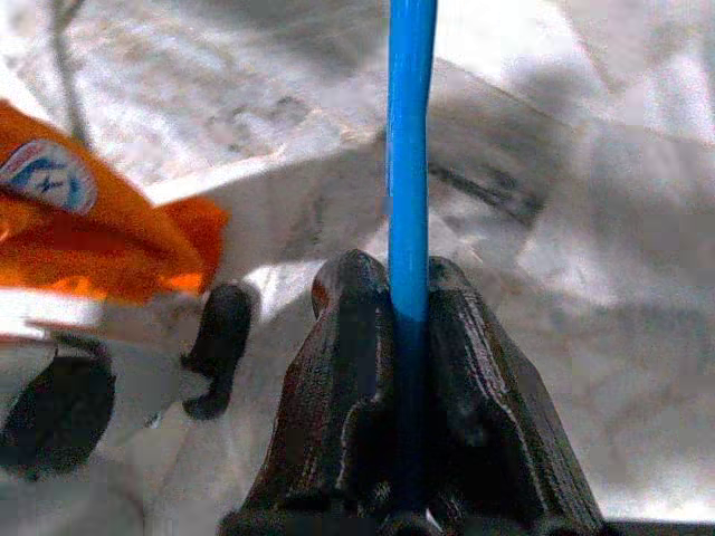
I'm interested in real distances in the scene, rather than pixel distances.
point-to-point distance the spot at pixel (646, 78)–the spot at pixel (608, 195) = 182 millimetres.
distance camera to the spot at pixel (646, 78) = 651 millimetres.
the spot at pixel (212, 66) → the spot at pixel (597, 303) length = 668 millimetres.
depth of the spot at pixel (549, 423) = 59 millimetres.
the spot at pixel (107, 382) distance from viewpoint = 331 millimetres.
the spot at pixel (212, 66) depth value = 701 millimetres.
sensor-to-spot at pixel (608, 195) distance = 641 millimetres.
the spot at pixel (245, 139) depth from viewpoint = 684 millimetres.
